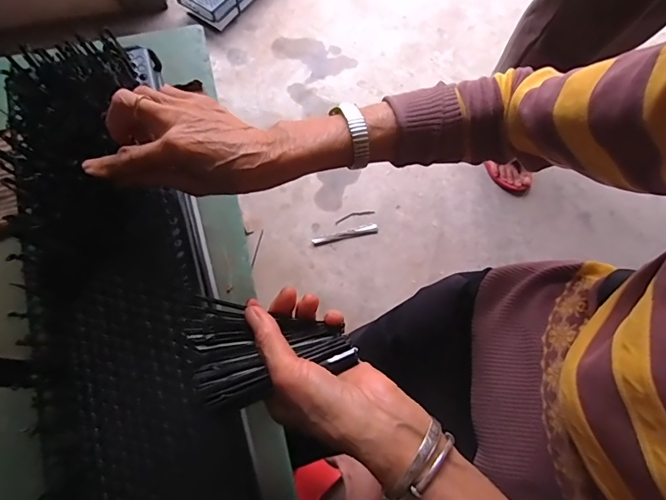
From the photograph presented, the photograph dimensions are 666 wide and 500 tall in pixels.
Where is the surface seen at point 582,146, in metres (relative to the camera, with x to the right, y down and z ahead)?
(0.176, -0.073, 0.306)

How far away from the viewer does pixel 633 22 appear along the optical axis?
0.789 m

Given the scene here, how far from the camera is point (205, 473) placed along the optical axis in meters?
0.361

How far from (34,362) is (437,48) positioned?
1.326 metres

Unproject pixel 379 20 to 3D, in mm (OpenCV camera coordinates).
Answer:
(151, -734, 1391)

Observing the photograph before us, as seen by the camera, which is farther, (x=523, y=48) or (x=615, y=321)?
(x=523, y=48)

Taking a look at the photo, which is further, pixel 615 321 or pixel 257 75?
pixel 257 75

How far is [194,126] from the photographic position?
344mm

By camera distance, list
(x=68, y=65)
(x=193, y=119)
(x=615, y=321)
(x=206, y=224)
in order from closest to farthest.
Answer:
(x=615, y=321) < (x=193, y=119) < (x=68, y=65) < (x=206, y=224)

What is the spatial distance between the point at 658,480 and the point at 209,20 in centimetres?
141.4

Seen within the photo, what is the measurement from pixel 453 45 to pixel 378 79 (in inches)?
12.20

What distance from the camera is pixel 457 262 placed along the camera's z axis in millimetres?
1104

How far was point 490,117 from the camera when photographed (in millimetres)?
381

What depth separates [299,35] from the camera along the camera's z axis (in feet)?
4.500

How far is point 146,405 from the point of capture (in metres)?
0.367

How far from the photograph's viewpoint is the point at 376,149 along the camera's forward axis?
388 mm

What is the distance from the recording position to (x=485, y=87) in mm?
381

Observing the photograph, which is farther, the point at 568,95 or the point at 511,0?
the point at 511,0

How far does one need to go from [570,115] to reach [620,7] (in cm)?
66.6

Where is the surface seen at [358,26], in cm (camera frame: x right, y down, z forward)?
(8.2, -70.6, 137.5)

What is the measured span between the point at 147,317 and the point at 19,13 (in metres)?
1.321

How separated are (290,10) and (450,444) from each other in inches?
56.59

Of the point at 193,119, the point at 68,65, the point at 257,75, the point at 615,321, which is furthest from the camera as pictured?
the point at 257,75
